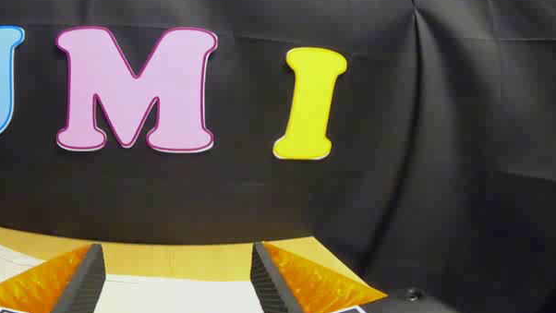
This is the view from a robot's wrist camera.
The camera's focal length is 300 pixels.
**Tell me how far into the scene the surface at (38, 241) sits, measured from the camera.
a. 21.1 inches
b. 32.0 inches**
a

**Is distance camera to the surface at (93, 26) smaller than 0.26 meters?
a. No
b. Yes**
a

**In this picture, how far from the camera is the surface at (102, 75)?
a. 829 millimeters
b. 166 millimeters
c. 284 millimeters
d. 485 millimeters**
d

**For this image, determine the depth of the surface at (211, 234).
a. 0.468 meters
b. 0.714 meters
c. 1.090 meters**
b

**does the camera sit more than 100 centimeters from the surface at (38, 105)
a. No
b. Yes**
a

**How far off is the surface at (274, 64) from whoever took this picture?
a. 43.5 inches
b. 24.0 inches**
b

